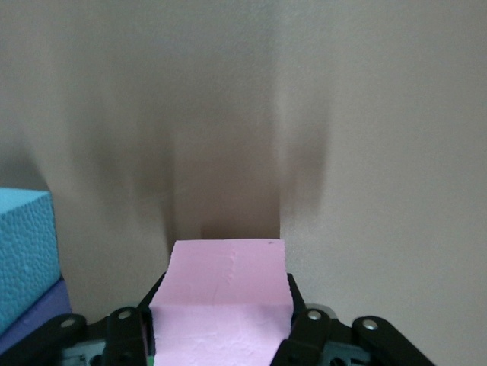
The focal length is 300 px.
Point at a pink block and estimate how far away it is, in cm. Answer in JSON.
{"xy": [222, 303], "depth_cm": 12.0}
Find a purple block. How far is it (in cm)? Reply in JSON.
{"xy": [53, 304], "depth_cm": 17.9}
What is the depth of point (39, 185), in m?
0.17
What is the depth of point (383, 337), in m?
0.10
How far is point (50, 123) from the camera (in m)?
0.16
